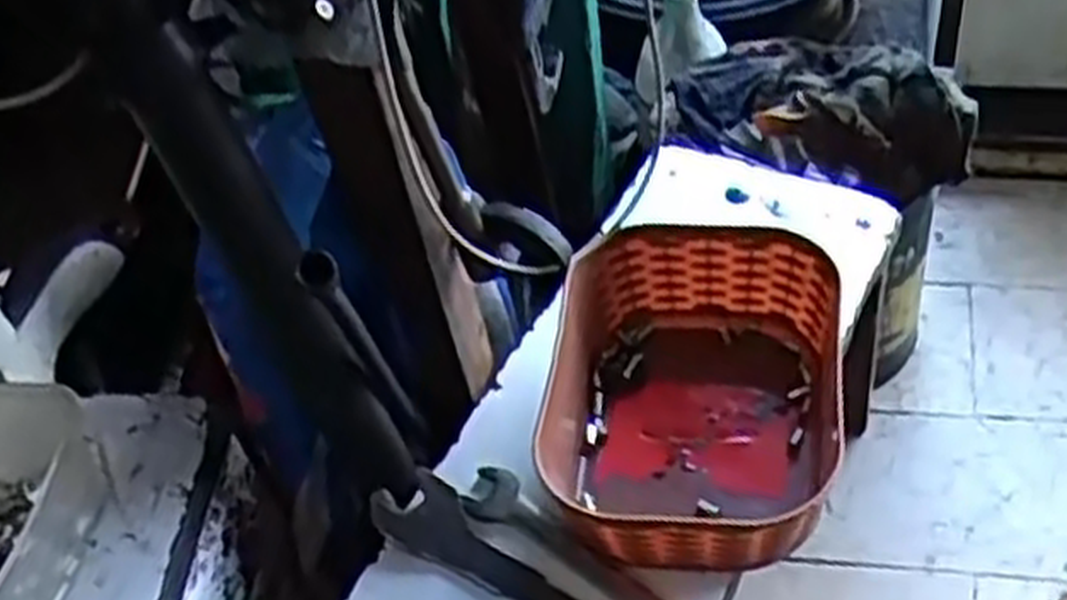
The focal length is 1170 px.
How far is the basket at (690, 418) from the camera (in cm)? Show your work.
Edge pixels: (696, 227), (696, 571)
True size ≈ 19.9 cm
Size in pixels = 571 − 227 = 344 px
Depth = focal length × true size ÷ size in pixels = 1170 × 19.9 ÷ 344 = 67.7 cm
